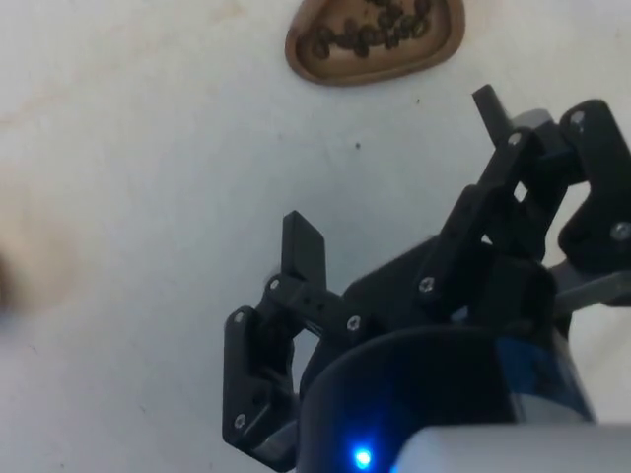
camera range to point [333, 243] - 40.7 cm
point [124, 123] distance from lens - 36.8 cm
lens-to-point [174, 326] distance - 45.3 cm
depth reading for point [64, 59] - 34.9 cm
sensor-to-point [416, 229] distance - 39.7 cm
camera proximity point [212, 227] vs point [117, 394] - point [212, 227]
